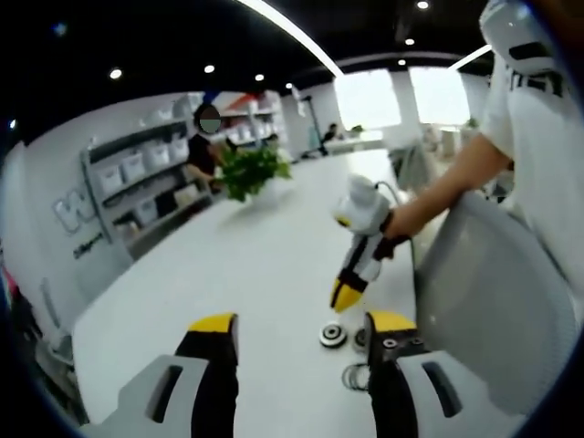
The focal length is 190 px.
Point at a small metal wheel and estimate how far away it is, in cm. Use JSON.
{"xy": [333, 335], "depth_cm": 25.4}
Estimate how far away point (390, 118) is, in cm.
390.8
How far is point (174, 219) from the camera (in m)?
2.339
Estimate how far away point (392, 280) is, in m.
0.337
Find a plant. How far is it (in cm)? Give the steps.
Position in the image: (248, 169)
Endpoints: (222, 182), (279, 154)
Size in the image = √((279 − 222)² + (182 − 154)²) = 64 px
Physical size ≈ 28.5 cm
Distance = focal length × physical size / size in the image = 190 × 28.5 / 64 = 84.6 cm
